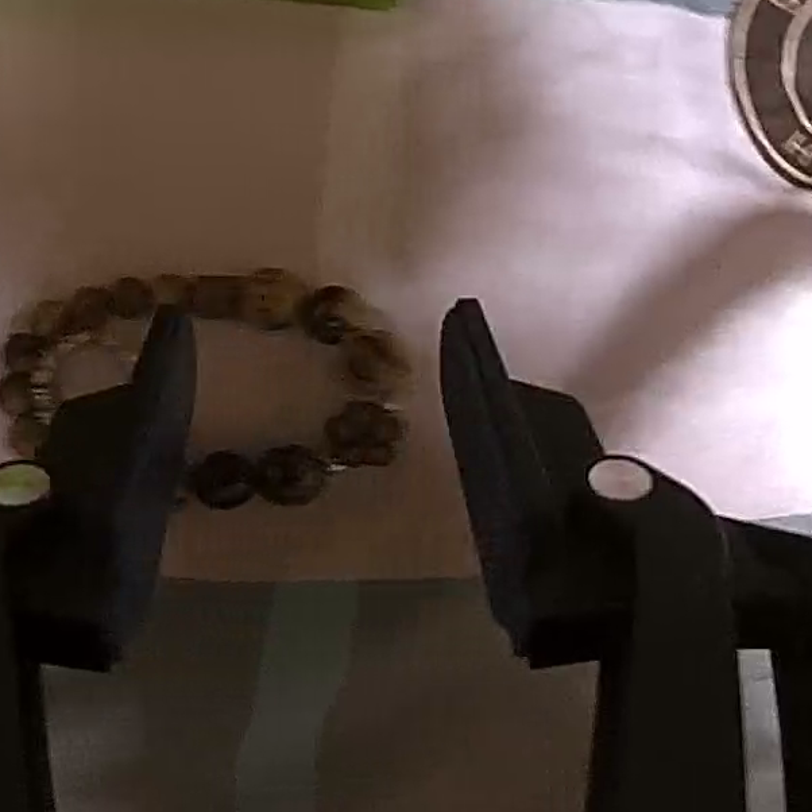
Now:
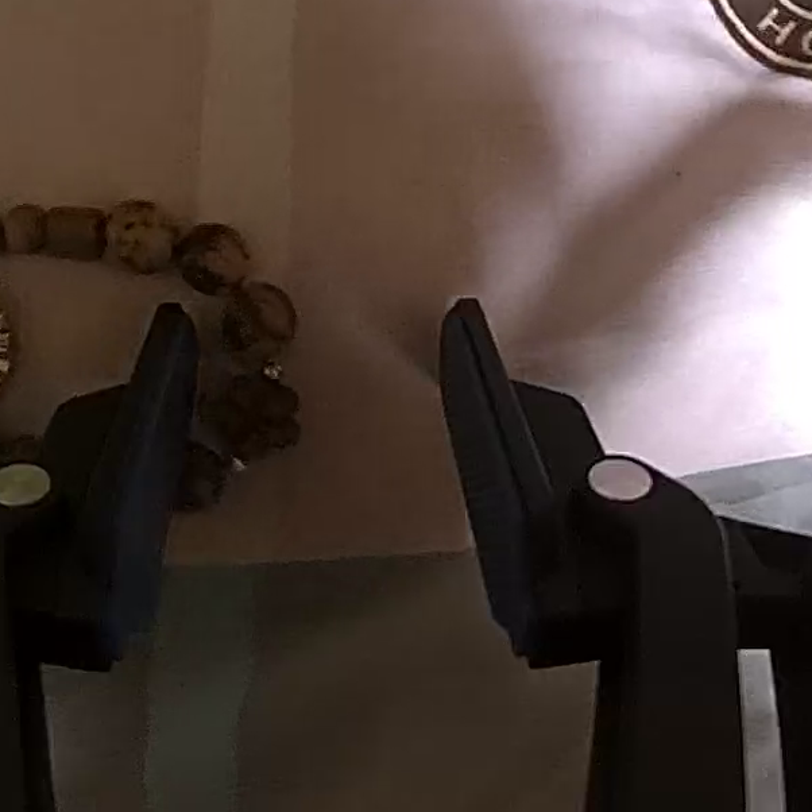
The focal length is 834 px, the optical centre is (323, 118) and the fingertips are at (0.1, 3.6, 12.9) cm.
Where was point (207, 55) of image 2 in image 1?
[327, 155]
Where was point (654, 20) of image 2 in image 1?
[696, 142]
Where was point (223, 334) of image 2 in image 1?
[342, 370]
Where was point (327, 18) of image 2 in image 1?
[425, 130]
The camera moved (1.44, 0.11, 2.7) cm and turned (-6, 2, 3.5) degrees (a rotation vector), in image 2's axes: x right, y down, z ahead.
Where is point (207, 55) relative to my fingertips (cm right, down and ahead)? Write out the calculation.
In image 1: (327, 155)
Lens distortion: small
Without the rotation = (327, 155) rotated by (6, -2, -3.5) degrees = (297, 68)
Parallax in x = 297 - 207 = 90 px
Pixels from centre = 297 - 323 = -26 px
Depth = (focal length * move right - pixels from centre * move ahead) / parallax = (834 * 1.44 - (-26) * 2.7) / 90 = (1200.96 - (-70.2)) / 90 = 1271.16 / 90 = 14.1 cm
Right of the camera = (x - centre x) * depth / focal length = (207 - 323) * 14.1 / 834 = -2.0 cm
Down from the camera = (y - centre y) * depth / focal length = (55 - 118) * 14.1 / 834 = -1.1 cm
Offset = (right, down, depth) - fingertips = (-2.0, -1.1, 14.1) - (0.1, 3.6, 12.9) = (-2.1, -4.7, 1.2) cm
Between the fingers? no
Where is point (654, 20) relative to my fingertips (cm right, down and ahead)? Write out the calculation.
In image 1: (696, 142)
Lens distortion: too large to triangulate
Depth ≈ 15.3 cm
Right of the camera ≈ 6.5 cm
Down from the camera ≈ -1.9 cm
Offset = (right, down, depth) - fingertips = (6.5, -1.9, 15.3) - (0.1, 3.6, 12.9) = (6.4, -5.5, 2.4) cm
Between the fingers? no
